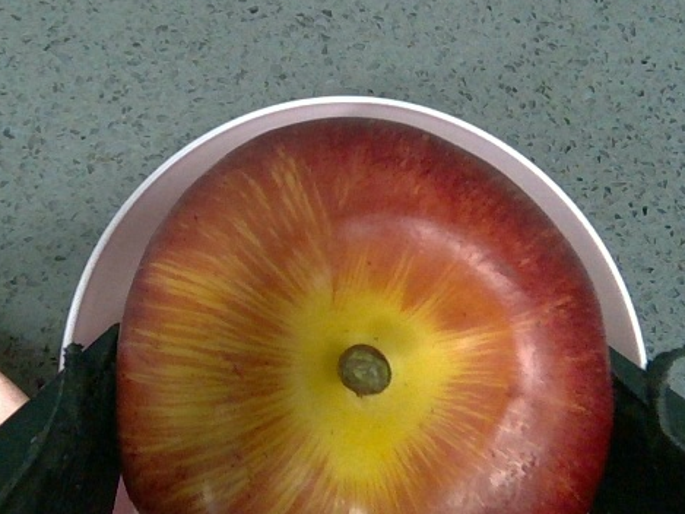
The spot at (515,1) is 0 centimeters above the counter.
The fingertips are 6 centimeters off the counter.
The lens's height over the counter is 16 centimeters.
